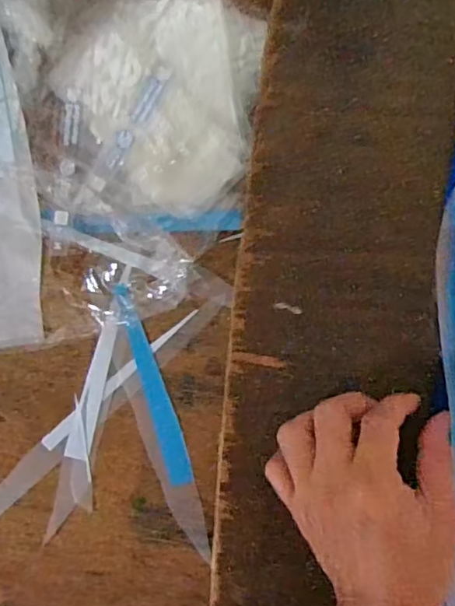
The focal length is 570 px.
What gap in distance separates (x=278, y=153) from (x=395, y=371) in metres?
0.17

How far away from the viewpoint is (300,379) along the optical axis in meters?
0.39

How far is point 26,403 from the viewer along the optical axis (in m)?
0.43

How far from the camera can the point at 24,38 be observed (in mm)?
410

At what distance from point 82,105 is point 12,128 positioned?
0.06m

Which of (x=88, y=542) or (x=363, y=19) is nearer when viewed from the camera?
(x=363, y=19)

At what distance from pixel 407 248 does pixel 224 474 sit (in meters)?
0.20

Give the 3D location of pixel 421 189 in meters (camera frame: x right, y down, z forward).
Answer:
(0.128, -0.075, 0.382)

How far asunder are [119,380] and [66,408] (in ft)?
0.15

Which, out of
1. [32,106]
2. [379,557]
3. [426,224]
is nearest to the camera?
[379,557]

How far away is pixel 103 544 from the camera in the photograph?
43.5 cm

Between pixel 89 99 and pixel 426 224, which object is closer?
pixel 426 224

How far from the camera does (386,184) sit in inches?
15.16

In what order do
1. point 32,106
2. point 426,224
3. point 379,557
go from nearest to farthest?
point 379,557, point 426,224, point 32,106

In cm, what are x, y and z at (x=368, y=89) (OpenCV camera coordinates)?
(9.3, -14.1, 38.5)

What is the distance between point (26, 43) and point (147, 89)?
94 millimetres

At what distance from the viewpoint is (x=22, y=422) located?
1.421ft

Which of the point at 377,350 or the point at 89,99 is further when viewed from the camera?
the point at 89,99

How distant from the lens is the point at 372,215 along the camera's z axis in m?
0.39

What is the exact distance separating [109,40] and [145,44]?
0.03 metres

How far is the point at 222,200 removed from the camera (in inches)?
16.52

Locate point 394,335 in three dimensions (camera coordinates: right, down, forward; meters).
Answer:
(0.110, 0.022, 0.381)

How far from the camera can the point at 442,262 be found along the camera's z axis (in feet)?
1.22
